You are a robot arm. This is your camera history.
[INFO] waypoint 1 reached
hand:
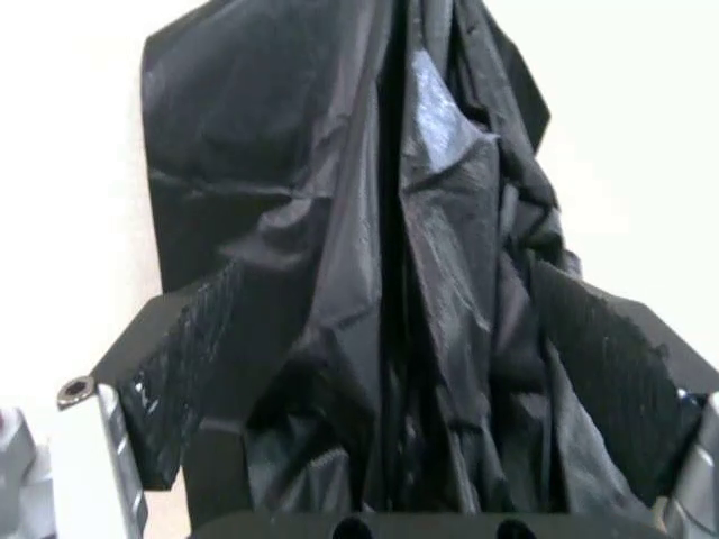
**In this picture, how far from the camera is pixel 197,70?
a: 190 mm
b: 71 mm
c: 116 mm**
a

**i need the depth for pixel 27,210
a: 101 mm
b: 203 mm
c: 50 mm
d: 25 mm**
b

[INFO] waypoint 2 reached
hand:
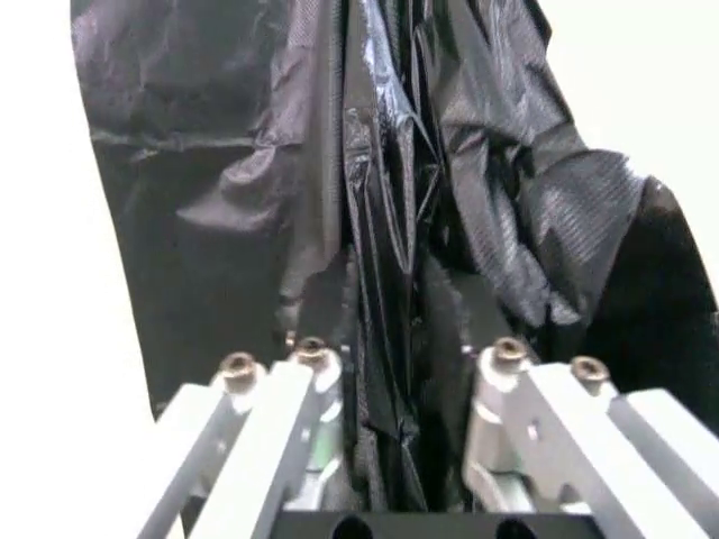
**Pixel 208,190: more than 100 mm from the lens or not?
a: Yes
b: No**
a

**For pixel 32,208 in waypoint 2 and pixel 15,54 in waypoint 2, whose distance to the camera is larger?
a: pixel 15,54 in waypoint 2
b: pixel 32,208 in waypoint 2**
b

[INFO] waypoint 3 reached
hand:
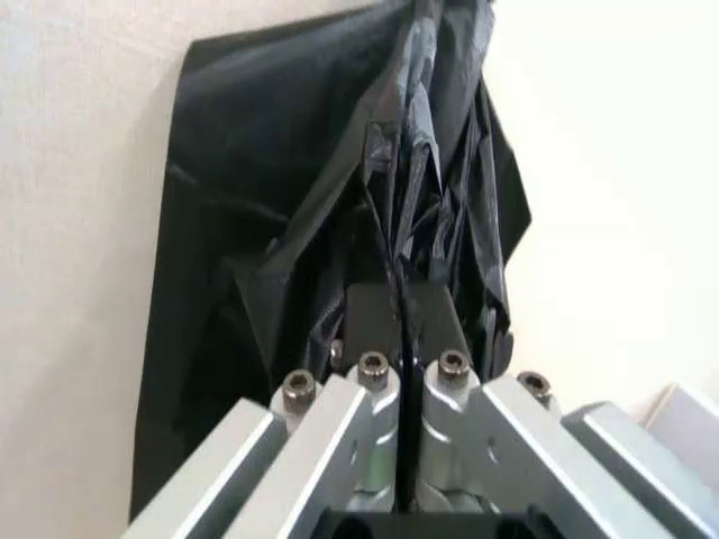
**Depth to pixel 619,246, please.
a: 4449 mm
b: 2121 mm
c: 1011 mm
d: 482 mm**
d

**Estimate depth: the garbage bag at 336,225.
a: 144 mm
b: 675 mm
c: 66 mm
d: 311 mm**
a

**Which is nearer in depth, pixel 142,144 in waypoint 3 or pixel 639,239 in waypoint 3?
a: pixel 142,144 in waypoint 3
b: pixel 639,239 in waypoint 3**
a

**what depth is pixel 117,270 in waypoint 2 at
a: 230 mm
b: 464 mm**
a

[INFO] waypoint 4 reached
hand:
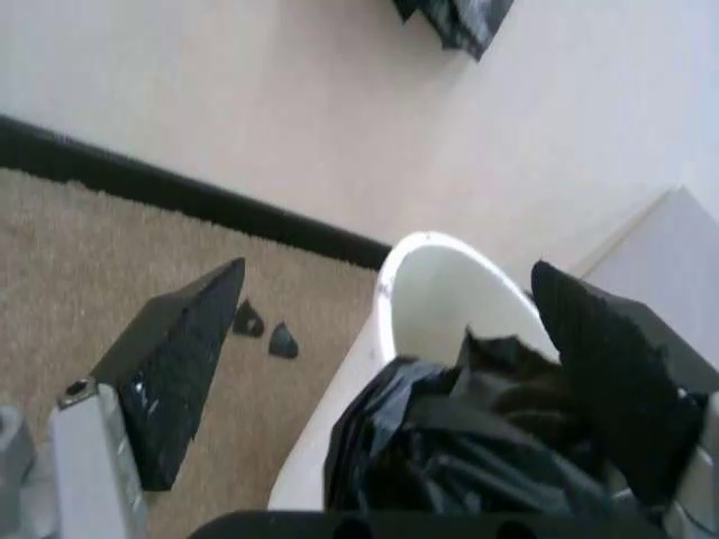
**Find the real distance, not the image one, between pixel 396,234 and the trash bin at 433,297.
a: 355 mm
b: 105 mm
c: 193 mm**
a

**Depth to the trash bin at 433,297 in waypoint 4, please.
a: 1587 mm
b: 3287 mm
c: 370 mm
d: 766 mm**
c

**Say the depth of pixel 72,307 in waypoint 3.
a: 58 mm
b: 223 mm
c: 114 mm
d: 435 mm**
b

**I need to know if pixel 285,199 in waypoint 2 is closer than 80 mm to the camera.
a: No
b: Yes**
a

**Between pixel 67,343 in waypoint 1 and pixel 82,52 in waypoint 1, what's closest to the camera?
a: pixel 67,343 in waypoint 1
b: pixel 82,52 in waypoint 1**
b

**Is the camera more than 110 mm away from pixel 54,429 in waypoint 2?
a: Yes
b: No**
a

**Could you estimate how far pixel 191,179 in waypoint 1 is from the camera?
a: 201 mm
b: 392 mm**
a

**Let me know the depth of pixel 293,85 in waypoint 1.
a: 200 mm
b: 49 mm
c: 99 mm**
a

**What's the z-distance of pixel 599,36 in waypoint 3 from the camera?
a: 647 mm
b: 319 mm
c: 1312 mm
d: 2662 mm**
b

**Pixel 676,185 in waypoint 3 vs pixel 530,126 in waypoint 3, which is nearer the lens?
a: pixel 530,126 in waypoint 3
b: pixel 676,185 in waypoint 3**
a

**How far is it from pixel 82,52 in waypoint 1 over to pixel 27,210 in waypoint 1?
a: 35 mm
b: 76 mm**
b

